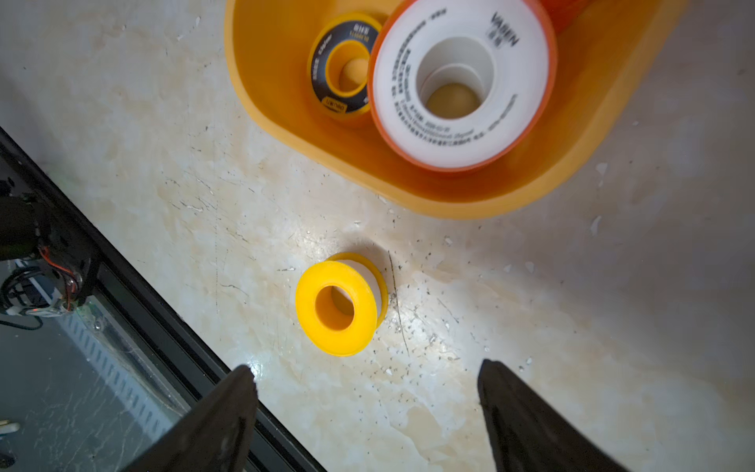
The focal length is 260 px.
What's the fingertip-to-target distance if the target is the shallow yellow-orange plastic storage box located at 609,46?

13.8 cm.

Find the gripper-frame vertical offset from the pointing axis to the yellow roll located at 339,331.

Down: 4.2 cm.

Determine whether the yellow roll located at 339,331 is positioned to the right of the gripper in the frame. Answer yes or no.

No.

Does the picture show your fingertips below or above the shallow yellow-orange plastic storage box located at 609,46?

Below.

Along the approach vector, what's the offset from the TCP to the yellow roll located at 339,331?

6.0 cm.

